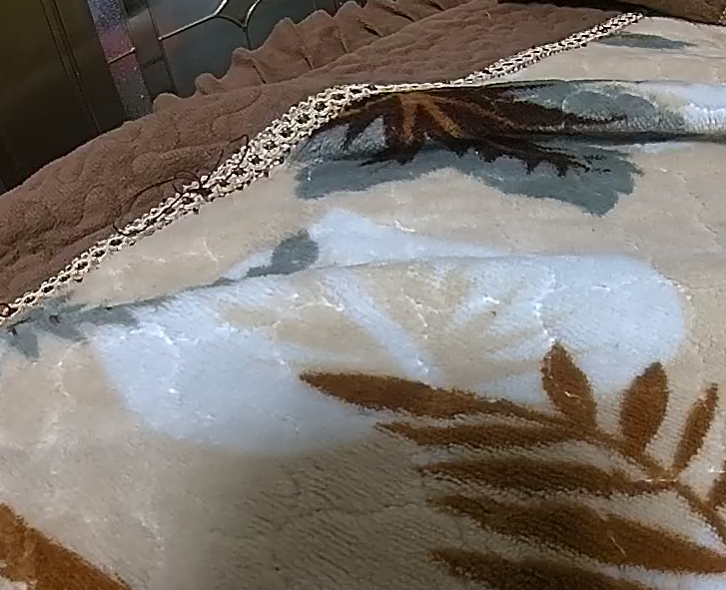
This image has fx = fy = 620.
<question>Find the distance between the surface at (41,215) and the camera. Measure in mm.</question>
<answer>~229 mm</answer>
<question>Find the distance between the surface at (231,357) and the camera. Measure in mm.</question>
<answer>~158 mm</answer>
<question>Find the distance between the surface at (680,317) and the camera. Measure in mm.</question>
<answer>~144 mm</answer>
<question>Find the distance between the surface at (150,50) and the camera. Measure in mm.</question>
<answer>~661 mm</answer>
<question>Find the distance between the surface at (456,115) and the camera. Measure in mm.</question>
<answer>~224 mm</answer>
